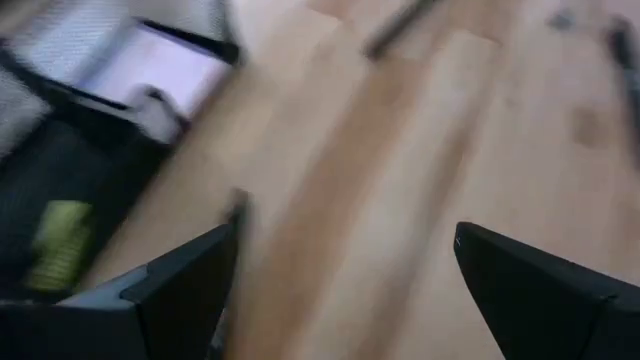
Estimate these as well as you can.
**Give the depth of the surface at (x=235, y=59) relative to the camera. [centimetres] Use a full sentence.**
The surface at (x=235, y=59) has a depth from the camera of 25.0 cm.

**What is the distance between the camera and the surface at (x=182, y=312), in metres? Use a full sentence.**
The camera sees the surface at (x=182, y=312) at a depth of 0.071 m.

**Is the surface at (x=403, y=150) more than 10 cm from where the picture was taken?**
Yes.

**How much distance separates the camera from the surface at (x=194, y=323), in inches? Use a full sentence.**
The range from the camera to the surface at (x=194, y=323) is 3.0 in.

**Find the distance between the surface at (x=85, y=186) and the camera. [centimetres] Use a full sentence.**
The camera sees the surface at (x=85, y=186) at a depth of 19.3 cm.

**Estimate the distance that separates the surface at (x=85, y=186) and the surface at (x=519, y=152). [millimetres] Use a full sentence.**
In the real scene, the surface at (x=85, y=186) and the surface at (x=519, y=152) are separated by 276 mm, point to point.

